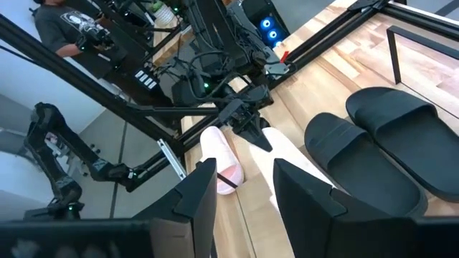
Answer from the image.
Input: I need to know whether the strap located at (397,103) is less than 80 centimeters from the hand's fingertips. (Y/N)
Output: Y
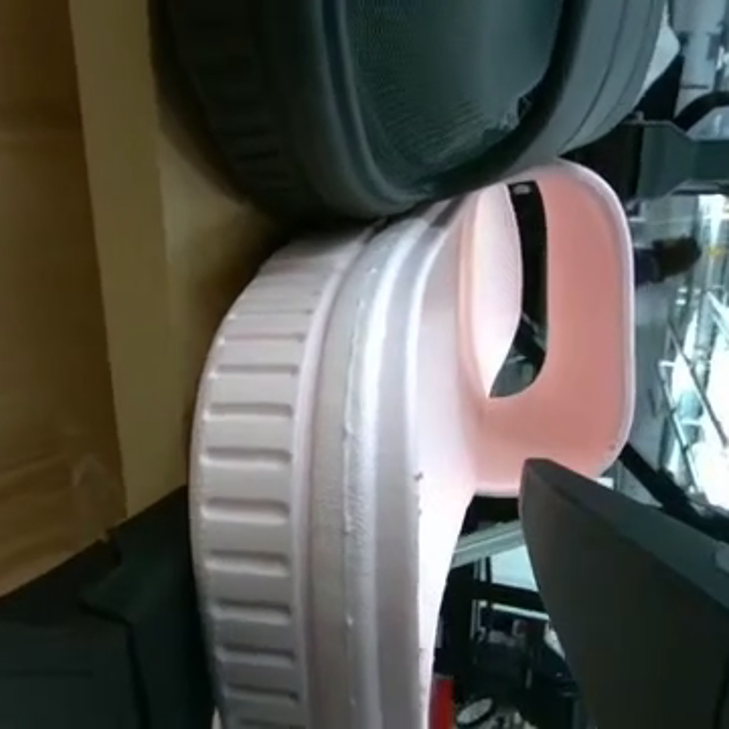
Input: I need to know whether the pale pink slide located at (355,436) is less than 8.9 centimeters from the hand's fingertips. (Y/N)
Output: Y
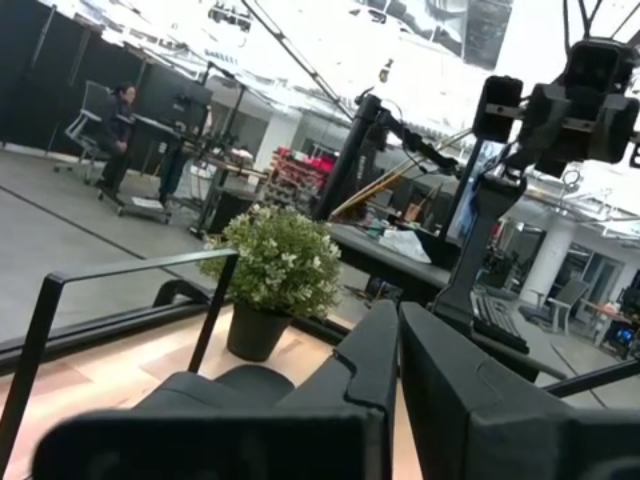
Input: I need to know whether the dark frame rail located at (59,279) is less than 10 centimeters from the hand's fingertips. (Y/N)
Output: N
